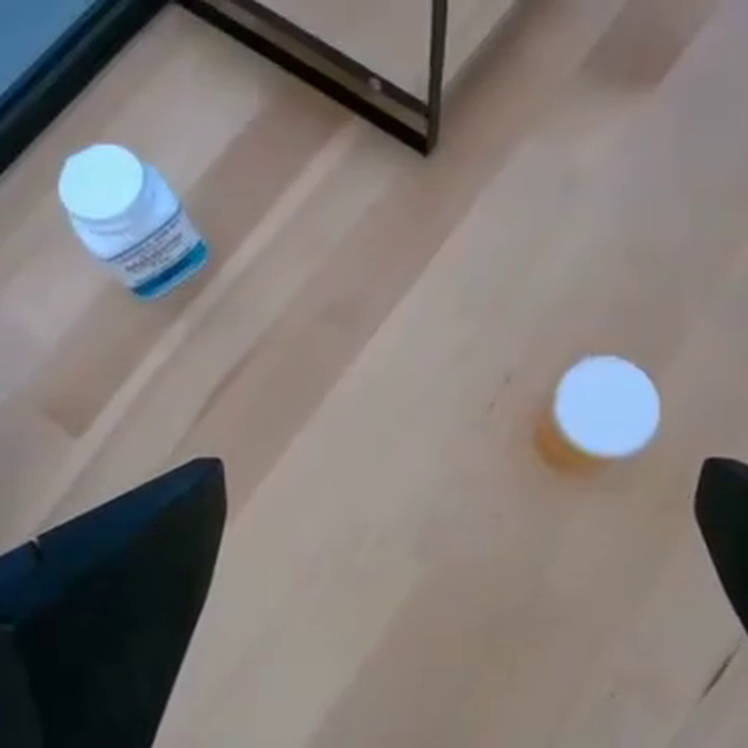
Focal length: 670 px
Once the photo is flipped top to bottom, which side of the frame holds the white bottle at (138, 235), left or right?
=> left
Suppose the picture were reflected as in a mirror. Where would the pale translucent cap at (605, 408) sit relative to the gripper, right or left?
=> left
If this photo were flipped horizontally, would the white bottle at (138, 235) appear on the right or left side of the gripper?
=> right
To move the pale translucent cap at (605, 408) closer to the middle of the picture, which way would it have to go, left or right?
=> left
